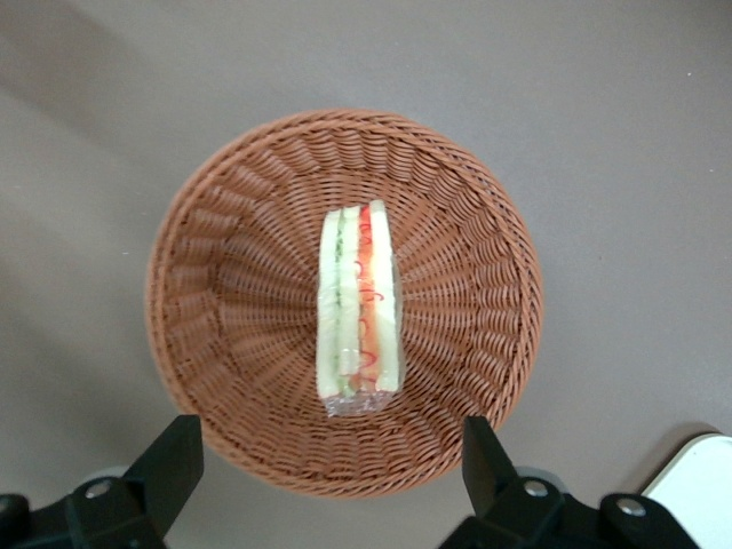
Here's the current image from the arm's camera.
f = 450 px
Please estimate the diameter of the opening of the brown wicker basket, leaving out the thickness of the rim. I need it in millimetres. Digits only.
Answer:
275
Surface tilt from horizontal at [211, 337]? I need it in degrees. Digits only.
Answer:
51
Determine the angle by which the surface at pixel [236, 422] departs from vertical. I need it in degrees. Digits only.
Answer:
36
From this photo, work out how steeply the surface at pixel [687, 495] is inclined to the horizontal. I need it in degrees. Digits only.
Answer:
0
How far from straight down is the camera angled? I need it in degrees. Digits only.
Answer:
7
